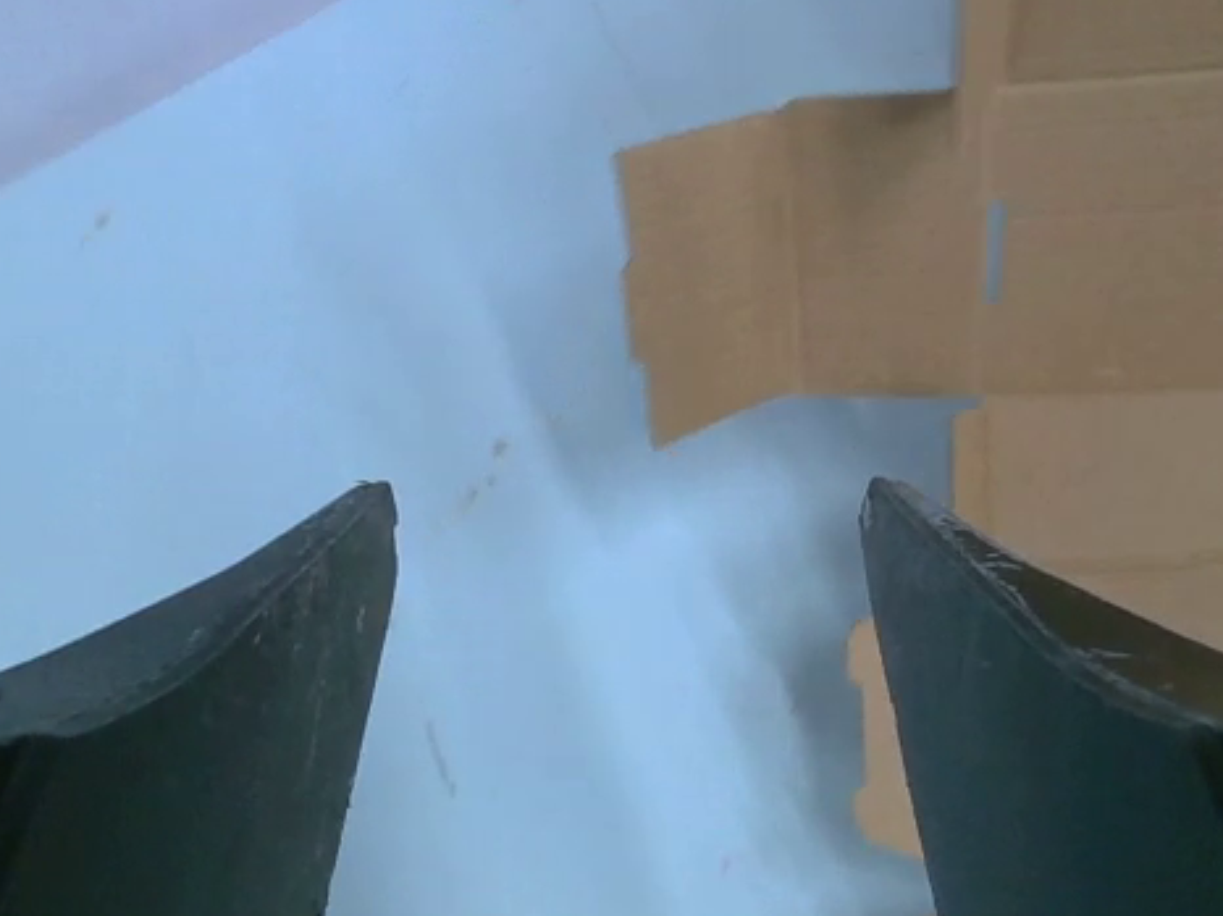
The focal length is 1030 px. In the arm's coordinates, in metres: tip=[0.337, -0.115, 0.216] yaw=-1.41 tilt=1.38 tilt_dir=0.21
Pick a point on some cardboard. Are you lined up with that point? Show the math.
Cardboard: pixel (1169, 234)
Going straight down, the gripper lands at: (800, 726)
Error right in the picture ≈ 0.118 m
Error up in the picture ≈ 0.102 m
Picture right, in the arm's axes = (cos(yaw), sin(yaw)) = (cos(-1.41), sin(-1.41)) = (0.160, -0.987)
Picture up, in the arm's axes = (-sin(yaw), cos(yaw)) = (0.987, 0.160)
Move = error right × picture right + error up × picture up = 0.118 × (0.160, -0.987) + 0.102 × (0.987, 0.160) = (0.120, -0.100) m
New position = tip + move = (0.337, -0.115) + (0.120, -0.100) = (0.457, -0.215) m
Distance to move = √(0.120² + (-0.100)²) = 0.156 m
Lined up (within 0.02 m)? 0.156 ≥ 0.02, so no
